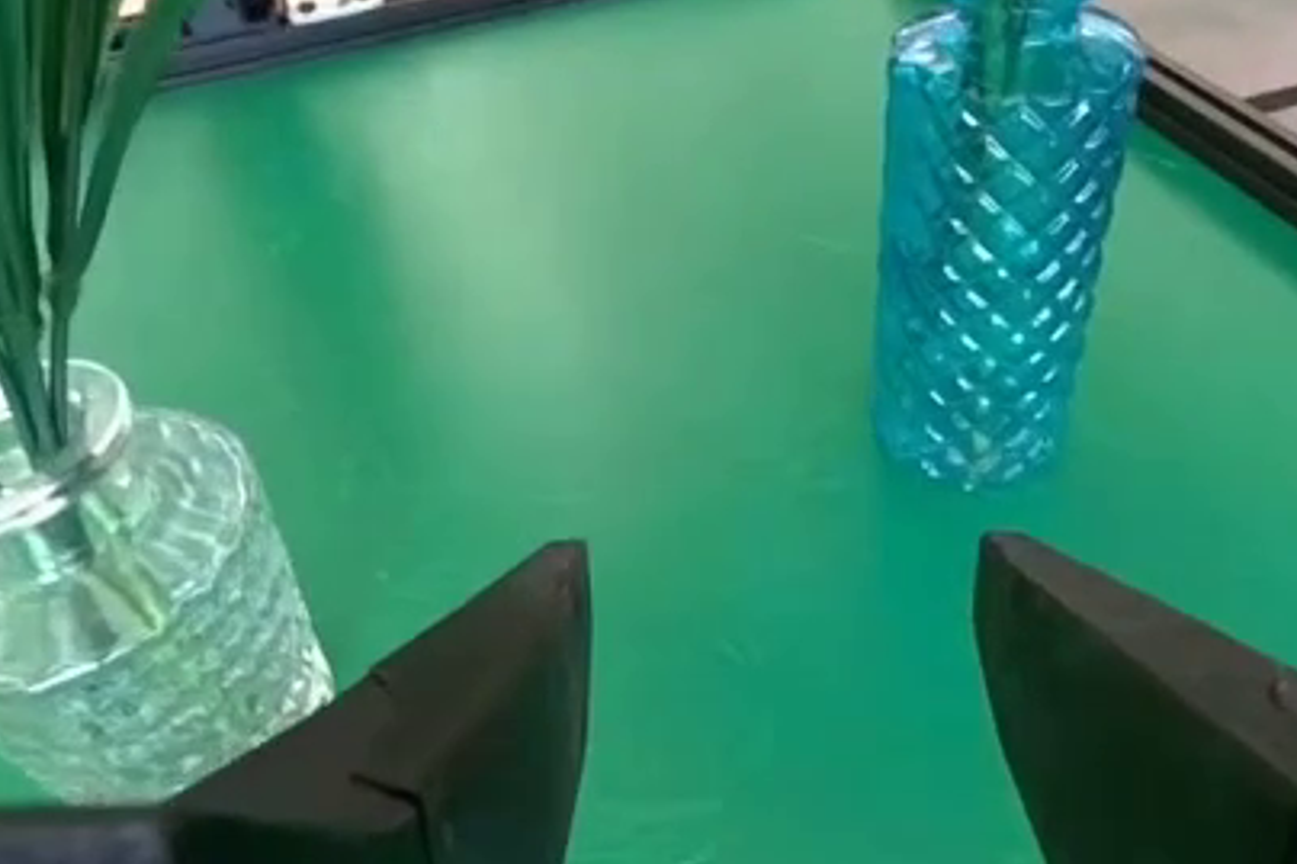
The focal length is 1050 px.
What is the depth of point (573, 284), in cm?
37.2
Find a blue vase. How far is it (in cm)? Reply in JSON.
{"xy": [1016, 65], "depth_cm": 22.0}
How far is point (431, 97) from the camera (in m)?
0.491
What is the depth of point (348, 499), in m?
0.305
